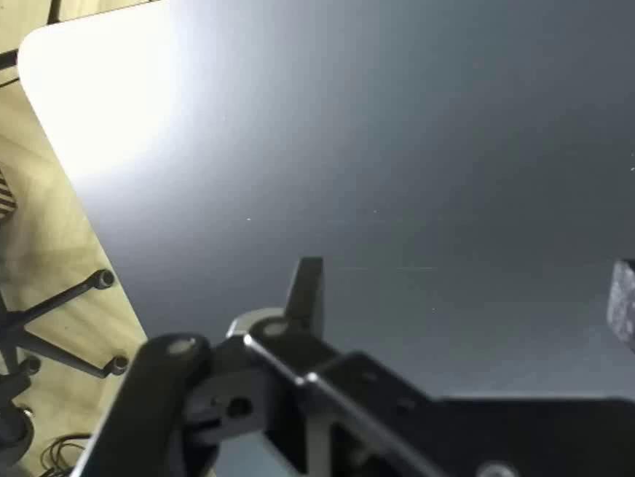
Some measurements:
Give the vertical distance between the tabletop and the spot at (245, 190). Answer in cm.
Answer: Approximately 0.0 centimetres.
